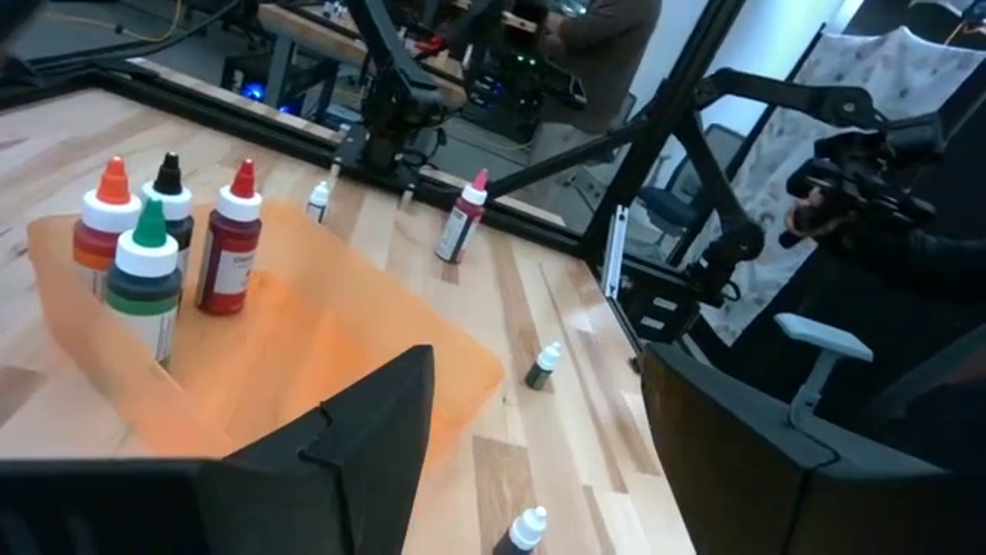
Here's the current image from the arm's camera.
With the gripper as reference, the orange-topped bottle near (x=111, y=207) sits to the left.
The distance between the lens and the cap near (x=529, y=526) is 28.9 centimeters.
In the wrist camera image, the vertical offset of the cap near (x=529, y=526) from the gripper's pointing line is 17.7 centimeters down.
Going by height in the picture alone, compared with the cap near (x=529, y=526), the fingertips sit higher.
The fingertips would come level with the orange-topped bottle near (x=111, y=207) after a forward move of 18.2 centimeters.
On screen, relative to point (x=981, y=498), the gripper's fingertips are higher.
